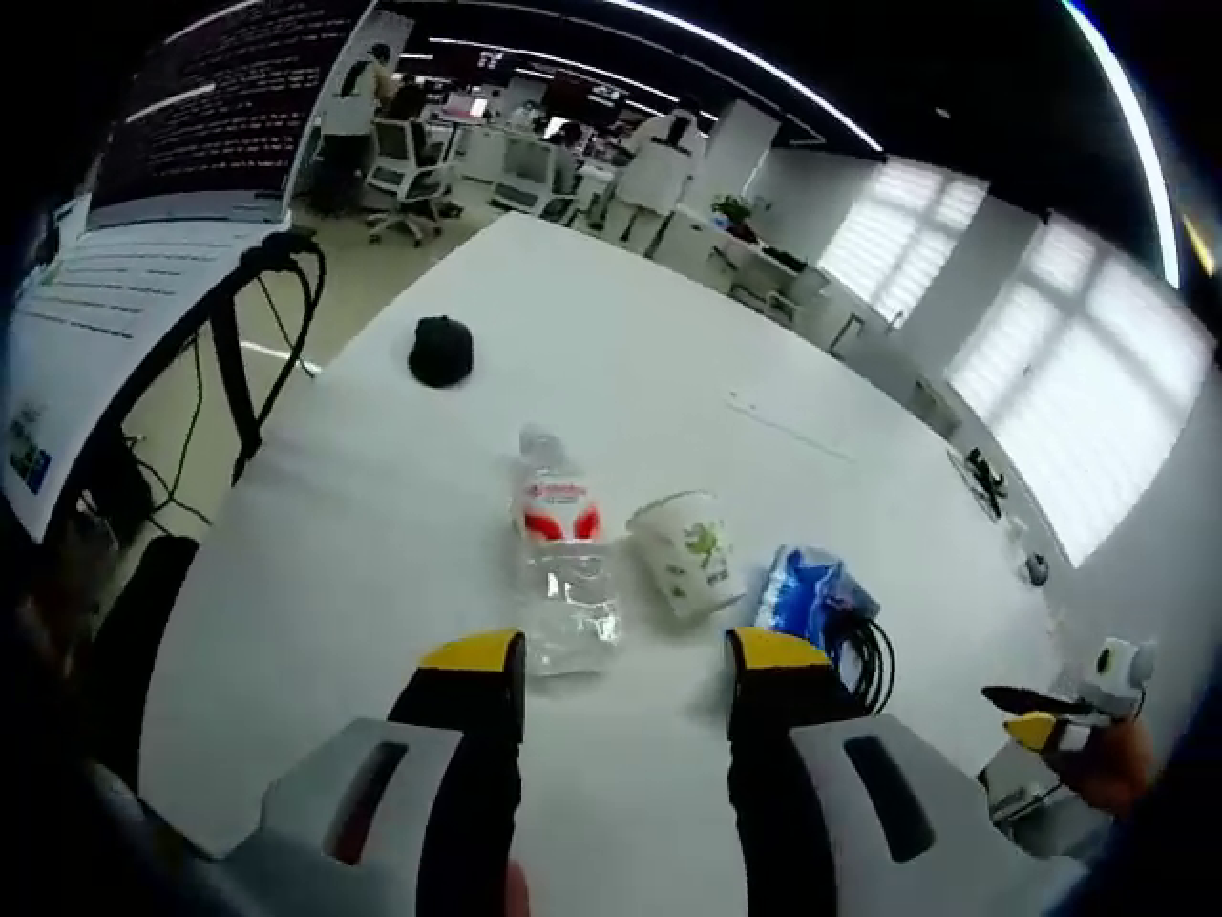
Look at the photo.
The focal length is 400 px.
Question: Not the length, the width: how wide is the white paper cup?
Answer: 0.059 m

